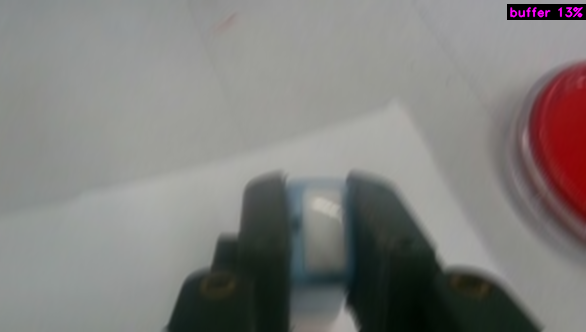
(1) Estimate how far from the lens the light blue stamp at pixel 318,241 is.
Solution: 9.0 cm
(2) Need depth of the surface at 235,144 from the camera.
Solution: 15.7 cm
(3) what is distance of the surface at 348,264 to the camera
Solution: 8.8 cm
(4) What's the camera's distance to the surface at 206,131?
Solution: 15.8 cm
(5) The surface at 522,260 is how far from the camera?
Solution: 14.5 cm
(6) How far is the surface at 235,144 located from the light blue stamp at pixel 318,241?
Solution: 7.5 cm
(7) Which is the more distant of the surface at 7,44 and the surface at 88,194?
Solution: the surface at 7,44
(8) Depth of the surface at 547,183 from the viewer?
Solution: 14.7 cm
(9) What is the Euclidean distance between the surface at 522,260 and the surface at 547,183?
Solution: 2.6 cm
